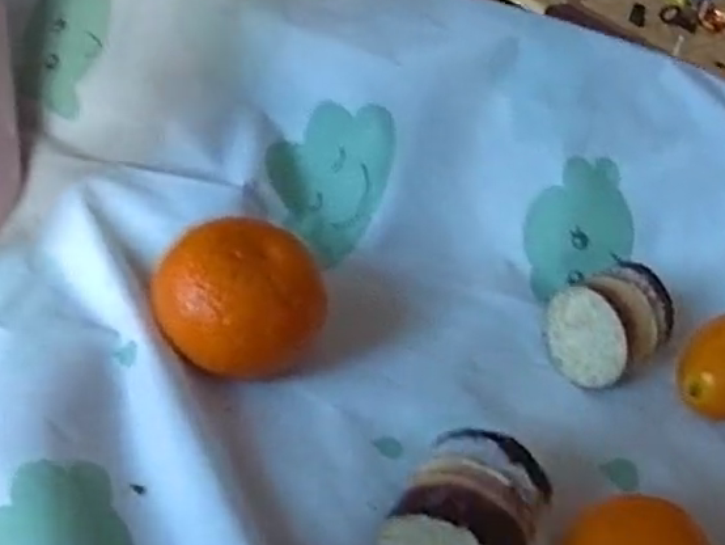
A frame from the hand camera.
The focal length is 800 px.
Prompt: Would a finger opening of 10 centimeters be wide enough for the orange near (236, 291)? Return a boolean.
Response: true

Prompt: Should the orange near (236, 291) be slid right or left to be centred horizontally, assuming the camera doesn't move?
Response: right

